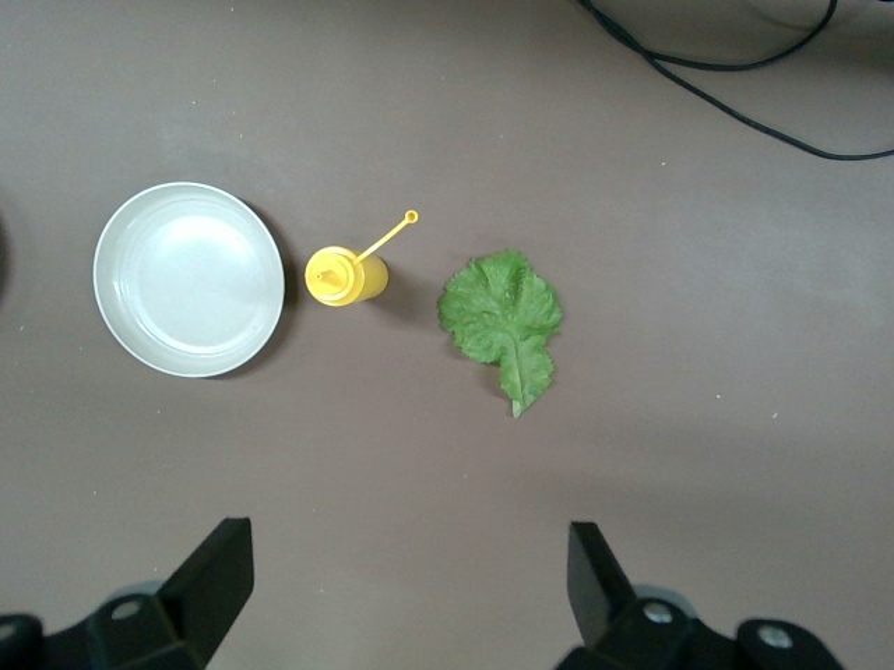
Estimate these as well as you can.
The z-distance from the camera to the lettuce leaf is 0.547 m.
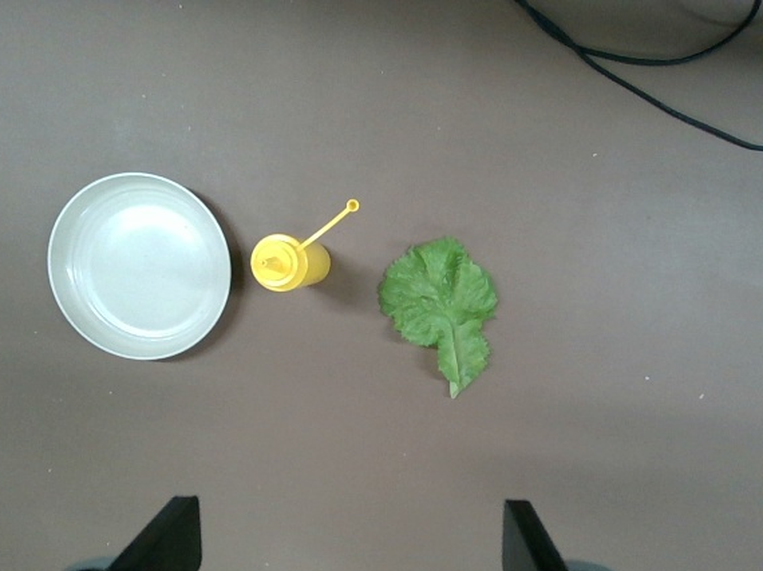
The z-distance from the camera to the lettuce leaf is 0.547 m.
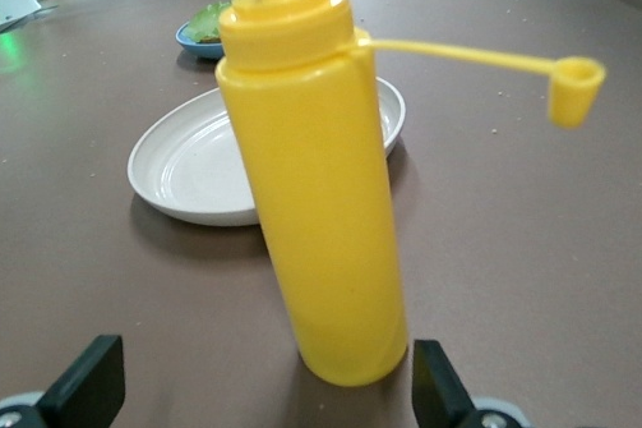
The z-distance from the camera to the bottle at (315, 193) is 0.144 m.
